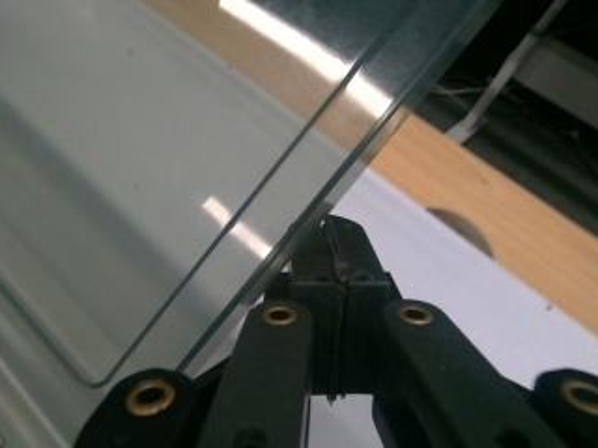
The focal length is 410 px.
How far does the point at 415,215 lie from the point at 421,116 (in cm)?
140.3

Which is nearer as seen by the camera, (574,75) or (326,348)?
(326,348)

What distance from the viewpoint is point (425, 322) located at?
2.72 inches

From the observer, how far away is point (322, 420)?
0.129 meters

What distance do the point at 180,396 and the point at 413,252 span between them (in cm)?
14.4

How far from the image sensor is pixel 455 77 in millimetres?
1698

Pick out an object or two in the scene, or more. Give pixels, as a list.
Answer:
- lid (77, 168)

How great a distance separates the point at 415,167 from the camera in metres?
0.250

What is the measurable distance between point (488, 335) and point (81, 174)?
6.66 inches

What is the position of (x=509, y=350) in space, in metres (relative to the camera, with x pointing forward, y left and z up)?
(0.164, -0.084, -0.050)

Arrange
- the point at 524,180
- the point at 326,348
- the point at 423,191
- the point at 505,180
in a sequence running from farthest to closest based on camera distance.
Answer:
the point at 524,180, the point at 505,180, the point at 423,191, the point at 326,348

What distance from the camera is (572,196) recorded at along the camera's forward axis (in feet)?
4.680

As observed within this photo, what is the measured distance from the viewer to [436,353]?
6.1 cm

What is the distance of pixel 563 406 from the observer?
53mm

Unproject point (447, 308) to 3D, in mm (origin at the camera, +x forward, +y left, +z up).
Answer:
(168, -61, -35)

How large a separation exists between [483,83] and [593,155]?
0.511 meters

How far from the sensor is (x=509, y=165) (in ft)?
4.723

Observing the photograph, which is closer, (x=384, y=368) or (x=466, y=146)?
(x=384, y=368)
